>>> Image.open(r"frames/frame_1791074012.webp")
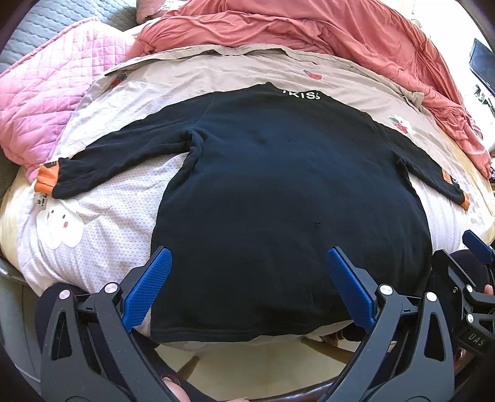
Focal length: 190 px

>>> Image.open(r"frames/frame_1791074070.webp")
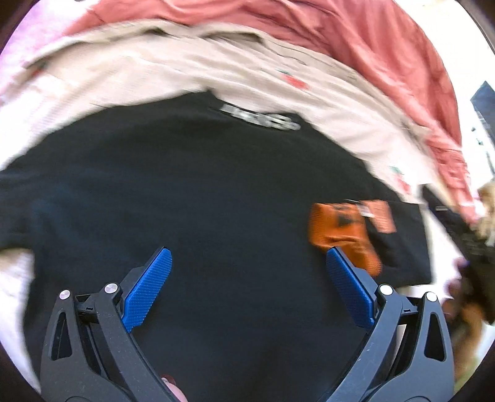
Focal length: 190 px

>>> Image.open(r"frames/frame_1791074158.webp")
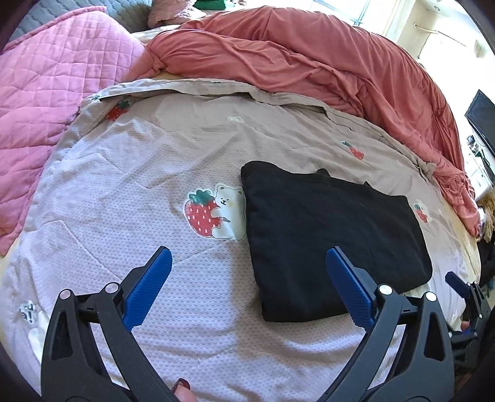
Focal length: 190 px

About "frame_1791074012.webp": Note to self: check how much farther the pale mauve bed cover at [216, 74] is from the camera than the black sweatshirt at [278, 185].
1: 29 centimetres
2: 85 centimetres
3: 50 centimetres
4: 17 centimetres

4: 17 centimetres

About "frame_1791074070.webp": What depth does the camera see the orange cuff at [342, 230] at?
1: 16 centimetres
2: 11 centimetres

1: 16 centimetres

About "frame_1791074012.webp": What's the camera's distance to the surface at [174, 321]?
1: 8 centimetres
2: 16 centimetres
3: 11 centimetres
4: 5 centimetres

2: 16 centimetres

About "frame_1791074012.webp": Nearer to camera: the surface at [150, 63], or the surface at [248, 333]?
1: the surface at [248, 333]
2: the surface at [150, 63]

1: the surface at [248, 333]

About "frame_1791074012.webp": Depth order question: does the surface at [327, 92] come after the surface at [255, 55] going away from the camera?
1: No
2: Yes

1: No

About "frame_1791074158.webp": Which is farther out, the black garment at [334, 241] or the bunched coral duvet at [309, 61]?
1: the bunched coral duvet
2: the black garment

1: the bunched coral duvet

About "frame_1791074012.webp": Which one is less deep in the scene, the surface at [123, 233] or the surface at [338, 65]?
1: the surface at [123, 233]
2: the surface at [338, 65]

1: the surface at [123, 233]

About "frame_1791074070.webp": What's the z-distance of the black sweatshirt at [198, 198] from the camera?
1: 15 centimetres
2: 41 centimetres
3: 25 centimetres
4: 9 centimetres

1: 15 centimetres

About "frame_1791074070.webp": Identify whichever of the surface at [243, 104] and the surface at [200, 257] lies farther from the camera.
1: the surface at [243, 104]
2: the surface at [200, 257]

1: the surface at [243, 104]

